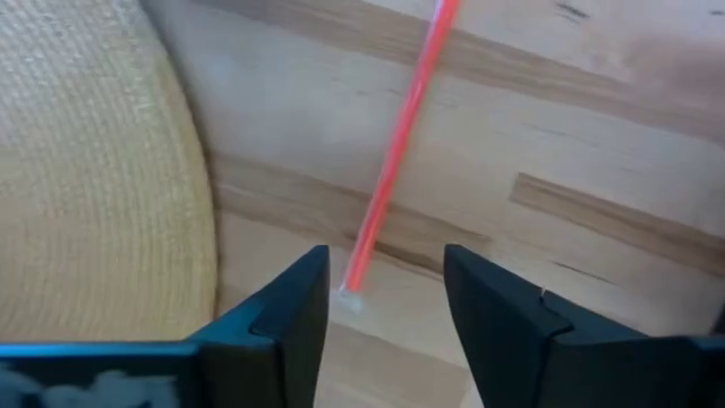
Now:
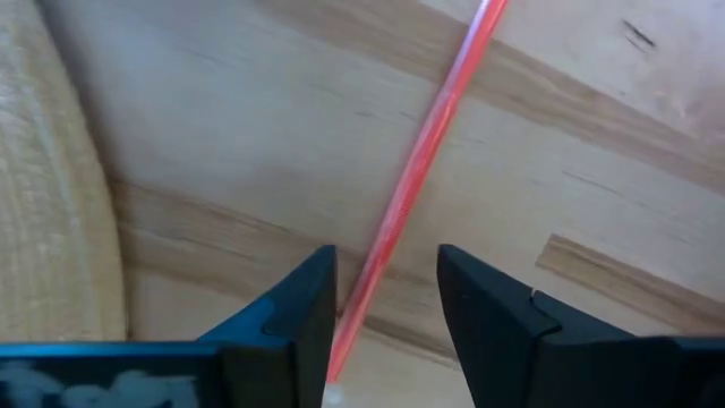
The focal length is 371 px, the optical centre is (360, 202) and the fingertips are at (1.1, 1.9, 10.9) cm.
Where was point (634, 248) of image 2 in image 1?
[594, 181]
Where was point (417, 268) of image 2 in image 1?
[412, 204]
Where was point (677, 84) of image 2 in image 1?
[612, 44]
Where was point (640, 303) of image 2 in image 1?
[606, 228]
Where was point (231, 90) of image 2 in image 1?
[276, 85]
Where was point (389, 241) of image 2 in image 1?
[386, 187]
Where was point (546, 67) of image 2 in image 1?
[496, 44]
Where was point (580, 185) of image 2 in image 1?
[537, 132]
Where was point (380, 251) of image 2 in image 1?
[380, 194]
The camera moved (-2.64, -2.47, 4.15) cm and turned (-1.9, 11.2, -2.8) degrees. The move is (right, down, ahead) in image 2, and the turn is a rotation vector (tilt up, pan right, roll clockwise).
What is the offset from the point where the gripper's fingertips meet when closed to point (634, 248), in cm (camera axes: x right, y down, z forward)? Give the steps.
Match in image 1: (594, 181)
Lens distortion: small
Corrected for the turn = (594, 181) rotated by (1.9, -11.2, 2.8) degrees = (504, 180)
Shift in x = 504 - 634 = -130 px
Pixels from centre = 504 - 360 = 144 px
Depth = (focal length * move right - pixels from centre * move ahead) / shift = (371 * (-2.64) - 144 * 4.15) / (-130) = (-979.44 - 597.6) / (-130) = -1577.04 / (-130) = 12.1 cm
Right of the camera: about 9.1 cm
Down from the camera: about 1.5 cm
From the fingertips = (right, down, depth) - fingertips = (9.1, 1.5, 12.1) - (1.1, 1.9, 10.9) = (8.0, -0.4, 1.2) cm
Would closing now pinch that exact spot? no
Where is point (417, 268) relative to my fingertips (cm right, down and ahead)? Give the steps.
Match in image 1: (412, 204)
Lens distortion: small
Corrected for the turn = (412, 204) rotated by (1.9, -11.2, 2.8) degrees = (339, 192)
Shift in x = 339 - 417 = -78 px
Pixels from centre = 339 - 360 = -21 px
Depth = (focal length * move right - pixels from centre * move ahead) / shift = (371 * (-2.64) - (-21) * 4.15) / (-78) = (-979.44 - (-87.15)) / (-78) = -892.29 / (-78) = 11.4 cm
Right of the camera = (x - centre x) * depth / focal length = (417 - 360) * 11.4 / 371 = 1.8 cm
Down from the camera = (y - centre y) * depth / focal length = (268 - 202) * 11.4 / 371 = 2.0 cm
From the fingertips = (right, down, depth) - fingertips = (1.8, 2.0, 11.4) - (1.1, 1.9, 10.9) = (0.7, 0.1, 0.5) cm
Would closing now pinch that exact spot? yes
